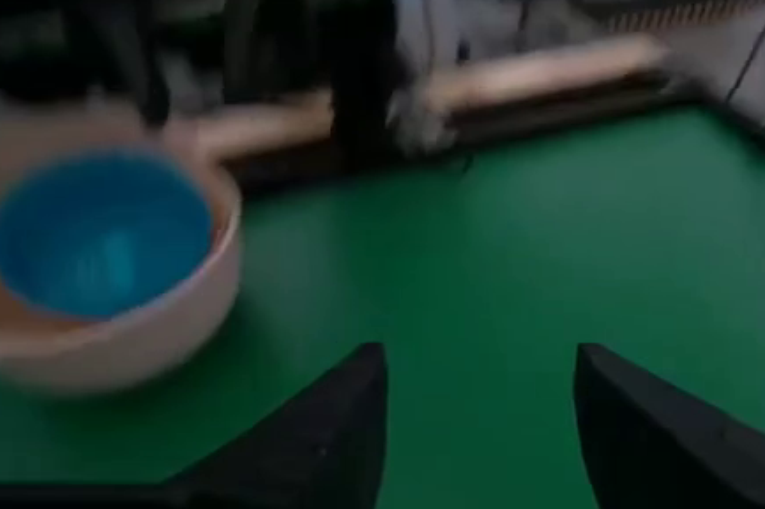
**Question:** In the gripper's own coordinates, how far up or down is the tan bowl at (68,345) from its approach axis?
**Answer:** 8.5 cm down.

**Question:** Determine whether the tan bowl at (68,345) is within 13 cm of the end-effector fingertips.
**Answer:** No.

